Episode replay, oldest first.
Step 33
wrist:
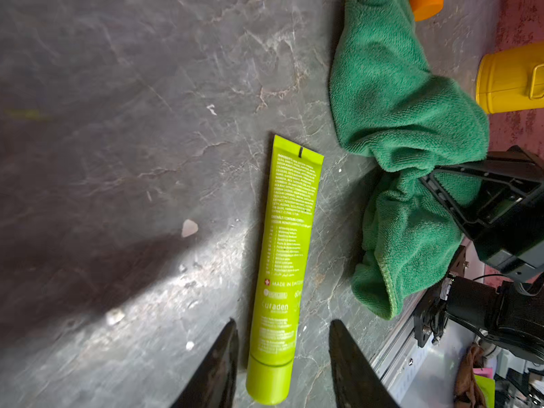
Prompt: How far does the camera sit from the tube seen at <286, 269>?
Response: Roughly 145 millimetres

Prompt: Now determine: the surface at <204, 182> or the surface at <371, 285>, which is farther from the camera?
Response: The surface at <371, 285>

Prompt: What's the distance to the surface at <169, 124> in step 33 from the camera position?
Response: Roughly 111 millimetres

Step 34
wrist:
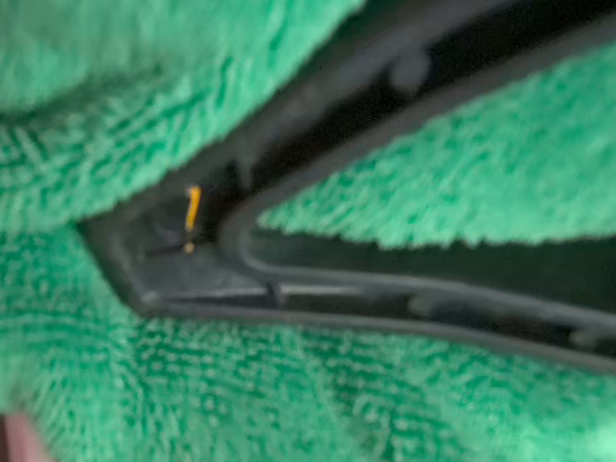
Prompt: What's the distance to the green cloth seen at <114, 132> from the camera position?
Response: Roughly 52 millimetres

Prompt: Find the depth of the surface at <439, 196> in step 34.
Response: Roughly 62 millimetres

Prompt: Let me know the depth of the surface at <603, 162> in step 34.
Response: Roughly 66 millimetres

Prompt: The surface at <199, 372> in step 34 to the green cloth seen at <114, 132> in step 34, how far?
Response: Roughly 28 millimetres

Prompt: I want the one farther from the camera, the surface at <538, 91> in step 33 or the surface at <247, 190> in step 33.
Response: The surface at <538, 91> in step 33

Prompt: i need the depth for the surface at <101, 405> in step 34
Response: Roughly 63 millimetres

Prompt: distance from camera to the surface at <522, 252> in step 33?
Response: Roughly 161 millimetres

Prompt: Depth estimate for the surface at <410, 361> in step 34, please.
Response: Roughly 72 millimetres

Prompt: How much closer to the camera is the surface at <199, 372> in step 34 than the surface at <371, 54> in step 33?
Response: 86 millimetres

